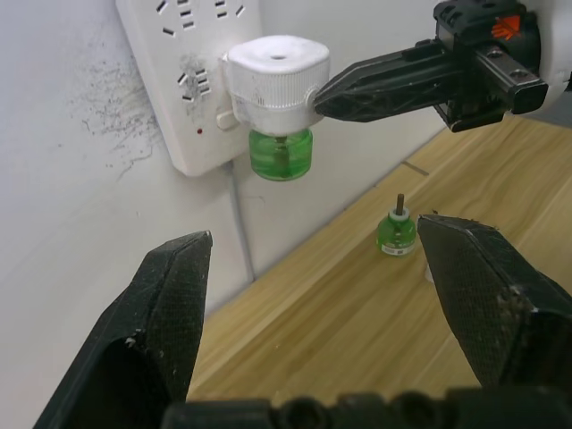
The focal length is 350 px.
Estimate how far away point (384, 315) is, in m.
0.365
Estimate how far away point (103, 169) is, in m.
0.226
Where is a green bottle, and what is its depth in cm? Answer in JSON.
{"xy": [279, 158], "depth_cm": 22.5}
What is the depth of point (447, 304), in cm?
8.8
